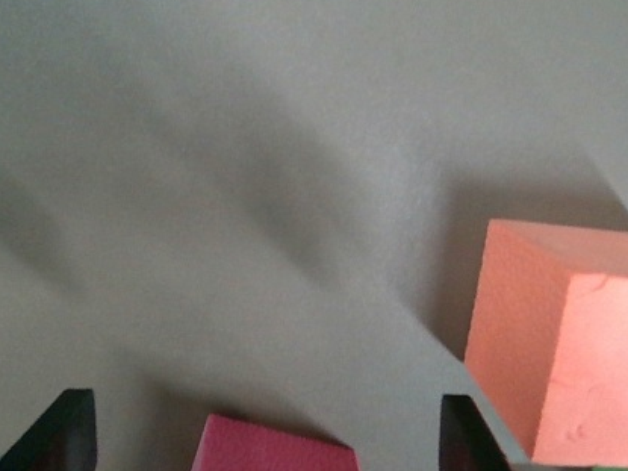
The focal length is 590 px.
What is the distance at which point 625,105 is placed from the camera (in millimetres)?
206

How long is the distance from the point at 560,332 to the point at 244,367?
0.372 ft

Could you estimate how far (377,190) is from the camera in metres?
0.208

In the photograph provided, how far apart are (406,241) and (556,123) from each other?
0.221ft

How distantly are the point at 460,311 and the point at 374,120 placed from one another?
79 mm

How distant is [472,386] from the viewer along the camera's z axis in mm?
232

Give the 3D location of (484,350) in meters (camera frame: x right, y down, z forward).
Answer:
(0.060, 0.040, 0.209)

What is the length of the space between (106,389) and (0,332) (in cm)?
4.3

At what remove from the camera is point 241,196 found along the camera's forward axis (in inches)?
8.05

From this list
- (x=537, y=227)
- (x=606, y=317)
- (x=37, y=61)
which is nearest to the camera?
(x=606, y=317)

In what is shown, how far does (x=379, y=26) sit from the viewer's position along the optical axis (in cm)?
19.2

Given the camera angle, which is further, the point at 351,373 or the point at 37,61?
the point at 351,373

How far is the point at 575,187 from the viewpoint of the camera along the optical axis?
0.213m

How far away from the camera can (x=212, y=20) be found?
18.8 centimetres

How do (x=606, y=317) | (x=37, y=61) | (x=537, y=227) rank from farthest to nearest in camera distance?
(x=537, y=227) → (x=37, y=61) → (x=606, y=317)

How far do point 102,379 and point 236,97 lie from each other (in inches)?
4.53

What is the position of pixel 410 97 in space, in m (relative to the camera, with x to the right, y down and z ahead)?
(0.033, -0.047, 0.200)

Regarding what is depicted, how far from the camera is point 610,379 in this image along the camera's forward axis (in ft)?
0.541

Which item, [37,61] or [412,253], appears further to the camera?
[412,253]

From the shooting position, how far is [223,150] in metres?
0.200

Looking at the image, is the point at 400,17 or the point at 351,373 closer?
the point at 400,17

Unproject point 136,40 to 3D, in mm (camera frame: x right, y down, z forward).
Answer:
(-58, -64, 187)
